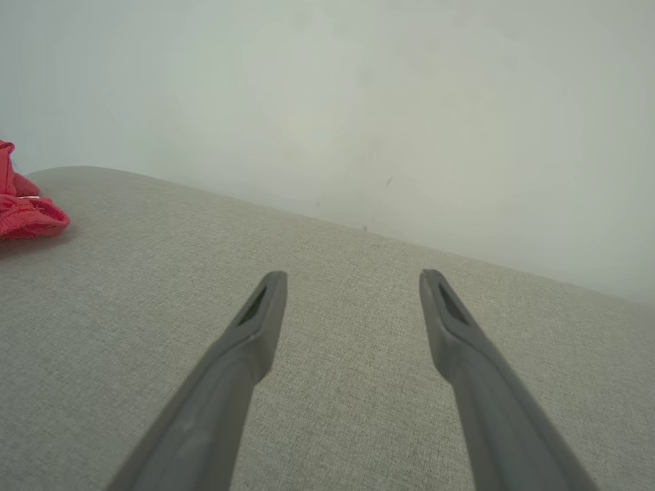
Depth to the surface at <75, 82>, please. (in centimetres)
That's 68.1 centimetres.
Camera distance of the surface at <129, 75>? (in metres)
Looks like 0.616 metres.
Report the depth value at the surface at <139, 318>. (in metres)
I'd say 0.242 metres.
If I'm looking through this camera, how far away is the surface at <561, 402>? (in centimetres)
It's 19.3 centimetres away.
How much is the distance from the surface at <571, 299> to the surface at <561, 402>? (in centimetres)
It's about 13.4 centimetres.
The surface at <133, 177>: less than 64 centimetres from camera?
yes
